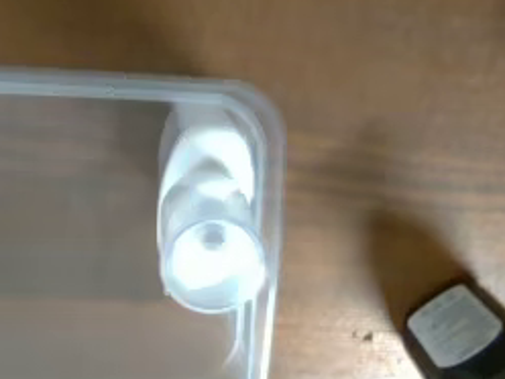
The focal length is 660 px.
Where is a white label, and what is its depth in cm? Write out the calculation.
Position in the image: (455, 327)
Edge pixels: (425, 347), (484, 304)
Span in pixels = √((484 − 425)² + (347 − 304)²) = 73 px
Real span ≈ 3.5 cm
Distance from the camera = focal length × real span ÷ span in pixels = 660 × 3.5 ÷ 73 = 31.6 cm
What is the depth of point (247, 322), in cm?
35.2
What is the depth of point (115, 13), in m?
0.31
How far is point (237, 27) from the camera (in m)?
0.31
